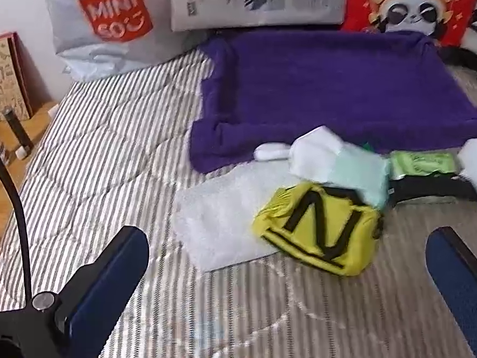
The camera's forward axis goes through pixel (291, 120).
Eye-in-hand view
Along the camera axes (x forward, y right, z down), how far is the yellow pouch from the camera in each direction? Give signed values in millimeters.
[296, 26, 82]
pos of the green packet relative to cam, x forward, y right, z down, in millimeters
[328, 123, 30]
